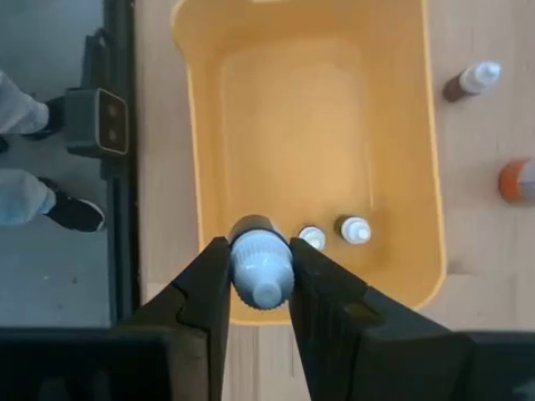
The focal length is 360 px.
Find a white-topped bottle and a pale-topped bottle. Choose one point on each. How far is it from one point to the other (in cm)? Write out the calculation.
White-topped bottle: at (473, 80), depth ≈ 23.1 cm
Pale-topped bottle: at (261, 267), depth ≈ 8.8 cm
Difference in the image plane ≈ 17.7 cm
Depth difference = 23.1 - 8.8 = 14.3 cm
Straight-line distance = √(difference in the image plane² + depth difference²) = √(17.7² + 14.3²) = 22.8 cm
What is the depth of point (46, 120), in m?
1.031
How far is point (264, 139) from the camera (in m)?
0.279
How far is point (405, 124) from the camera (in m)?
0.221
